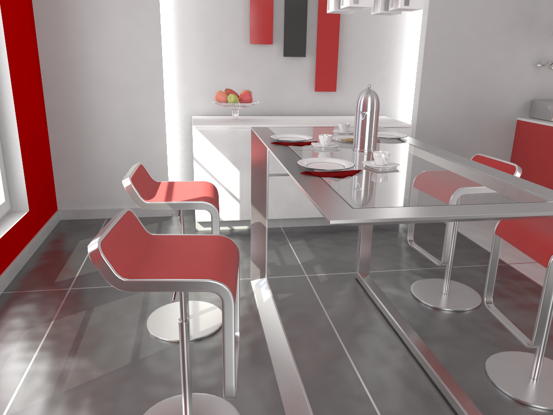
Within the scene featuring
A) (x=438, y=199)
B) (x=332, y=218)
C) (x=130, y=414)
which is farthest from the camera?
(x=130, y=414)

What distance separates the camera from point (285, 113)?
4468 mm

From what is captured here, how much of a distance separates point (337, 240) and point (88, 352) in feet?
6.89

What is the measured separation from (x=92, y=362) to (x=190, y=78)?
2.72 m

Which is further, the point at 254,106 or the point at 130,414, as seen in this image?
the point at 254,106

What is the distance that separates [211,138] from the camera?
3.74m

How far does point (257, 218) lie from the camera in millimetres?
2948

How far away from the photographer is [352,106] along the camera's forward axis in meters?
4.56

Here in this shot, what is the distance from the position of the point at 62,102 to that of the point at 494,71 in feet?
12.6

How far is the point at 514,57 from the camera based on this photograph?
446cm

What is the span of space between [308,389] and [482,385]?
0.79 metres

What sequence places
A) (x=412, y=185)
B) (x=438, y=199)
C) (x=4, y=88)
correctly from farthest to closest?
1. (x=4, y=88)
2. (x=412, y=185)
3. (x=438, y=199)

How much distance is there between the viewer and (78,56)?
384 cm

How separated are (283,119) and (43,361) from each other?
8.74 feet

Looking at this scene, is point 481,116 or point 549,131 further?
point 481,116

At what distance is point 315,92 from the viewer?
4456 millimetres

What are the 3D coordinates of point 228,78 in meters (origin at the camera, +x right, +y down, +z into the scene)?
(-0.43, -1.15, 4.29)

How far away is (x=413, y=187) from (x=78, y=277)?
2.41 m

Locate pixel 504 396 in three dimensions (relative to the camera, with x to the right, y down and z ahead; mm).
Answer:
(992, 823, 2082)

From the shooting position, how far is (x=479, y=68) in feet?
14.5

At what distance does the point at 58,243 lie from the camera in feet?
12.0

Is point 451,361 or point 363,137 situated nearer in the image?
point 363,137

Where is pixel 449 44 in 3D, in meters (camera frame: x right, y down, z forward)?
(1.56, -1.47, 4.32)
